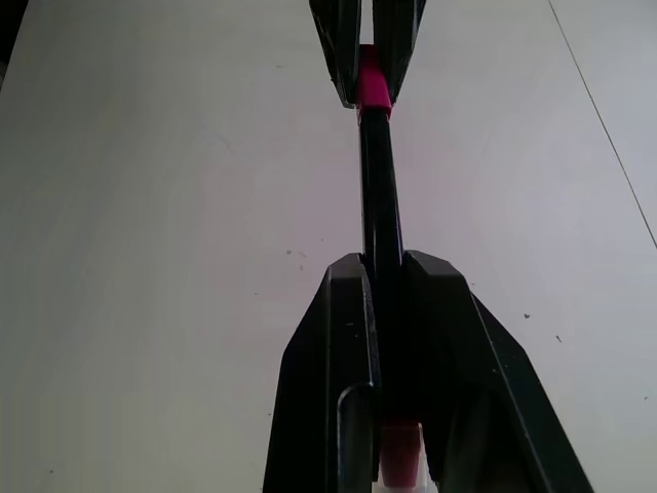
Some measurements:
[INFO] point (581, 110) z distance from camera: 0.321 metres
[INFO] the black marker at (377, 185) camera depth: 0.099 metres
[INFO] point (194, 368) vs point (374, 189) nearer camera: point (374, 189)
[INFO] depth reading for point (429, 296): 0.071 metres
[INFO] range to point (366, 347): 0.061 metres
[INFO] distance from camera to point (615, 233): 0.266 metres
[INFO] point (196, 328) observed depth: 0.174 metres
